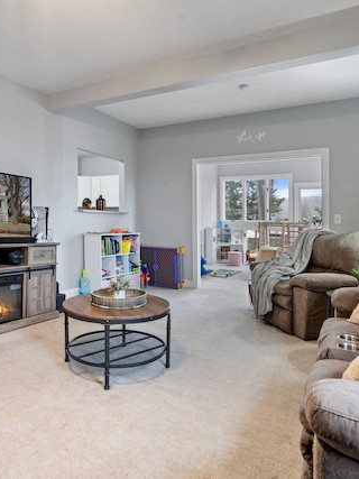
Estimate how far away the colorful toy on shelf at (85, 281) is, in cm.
515.2
